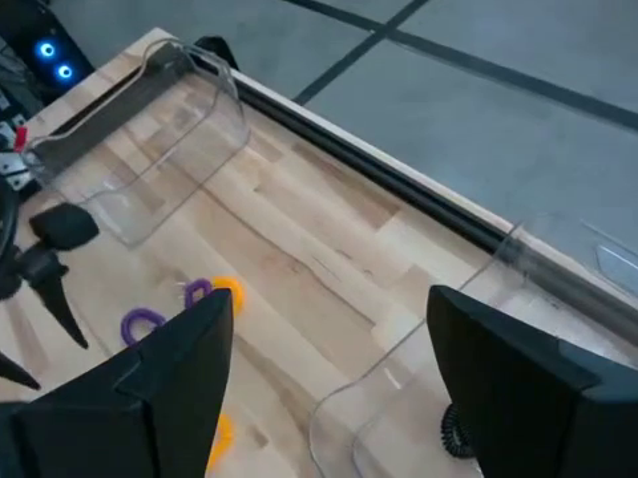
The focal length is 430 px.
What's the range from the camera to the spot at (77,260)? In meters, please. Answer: Approximately 0.544 m.
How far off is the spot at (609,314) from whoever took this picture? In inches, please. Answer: Approximately 14.6 in.
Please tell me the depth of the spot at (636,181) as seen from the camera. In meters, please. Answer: Approximately 1.388 m.
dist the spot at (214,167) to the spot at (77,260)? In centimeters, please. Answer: Approximately 21.5 cm.
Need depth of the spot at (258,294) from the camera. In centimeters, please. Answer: Approximately 46.5 cm.
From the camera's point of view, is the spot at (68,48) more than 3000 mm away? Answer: No.
